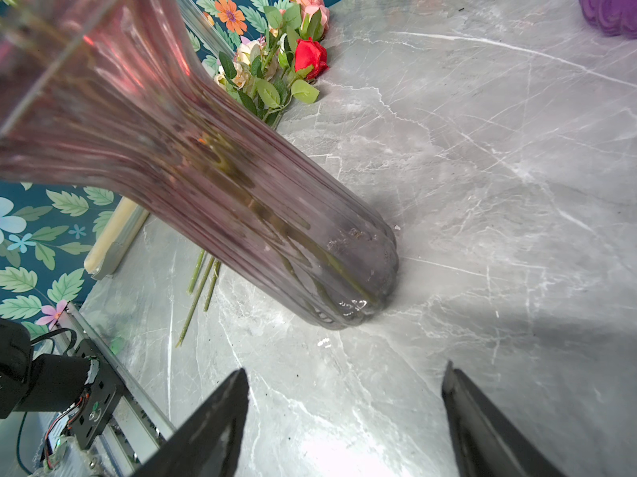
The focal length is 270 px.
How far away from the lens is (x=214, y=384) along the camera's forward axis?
0.935 ft

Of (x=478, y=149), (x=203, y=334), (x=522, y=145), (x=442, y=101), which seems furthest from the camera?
(x=203, y=334)

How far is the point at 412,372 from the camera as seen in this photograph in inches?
7.15

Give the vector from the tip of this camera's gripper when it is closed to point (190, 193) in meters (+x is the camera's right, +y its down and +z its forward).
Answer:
(-0.061, -0.067, 0.020)

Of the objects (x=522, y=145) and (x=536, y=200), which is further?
(x=522, y=145)

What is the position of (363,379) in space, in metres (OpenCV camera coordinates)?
(0.034, 0.098, 0.199)

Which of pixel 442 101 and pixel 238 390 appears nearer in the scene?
pixel 238 390

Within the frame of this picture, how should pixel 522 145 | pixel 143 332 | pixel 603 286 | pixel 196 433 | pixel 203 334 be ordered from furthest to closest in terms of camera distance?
pixel 143 332 > pixel 203 334 > pixel 522 145 > pixel 603 286 > pixel 196 433

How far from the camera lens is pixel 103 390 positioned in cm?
38.0

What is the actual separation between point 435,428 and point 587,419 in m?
0.076

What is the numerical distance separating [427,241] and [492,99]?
0.141m

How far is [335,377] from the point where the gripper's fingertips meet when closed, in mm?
129

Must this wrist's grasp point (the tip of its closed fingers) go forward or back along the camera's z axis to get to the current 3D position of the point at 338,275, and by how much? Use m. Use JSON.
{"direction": "forward", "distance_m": 0.071}

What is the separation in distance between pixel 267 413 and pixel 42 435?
1.356 ft

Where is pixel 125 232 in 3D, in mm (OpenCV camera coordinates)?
(-391, -13, 578)

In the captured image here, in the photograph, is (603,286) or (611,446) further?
(603,286)

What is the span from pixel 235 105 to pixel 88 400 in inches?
17.86

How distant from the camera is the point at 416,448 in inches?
6.43

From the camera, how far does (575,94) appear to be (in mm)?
192

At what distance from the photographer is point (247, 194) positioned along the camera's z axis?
0.130 meters

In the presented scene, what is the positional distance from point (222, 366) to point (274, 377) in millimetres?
74

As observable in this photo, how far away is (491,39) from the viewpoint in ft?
0.859

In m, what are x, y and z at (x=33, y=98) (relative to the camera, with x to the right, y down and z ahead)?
(-0.068, -0.032, 0.069)

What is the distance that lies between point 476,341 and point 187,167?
0.612 ft

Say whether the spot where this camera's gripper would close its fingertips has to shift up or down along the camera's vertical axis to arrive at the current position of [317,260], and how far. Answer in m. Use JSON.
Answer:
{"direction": "up", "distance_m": 0.037}

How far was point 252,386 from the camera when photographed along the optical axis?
255mm

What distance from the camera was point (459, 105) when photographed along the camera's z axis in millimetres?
251
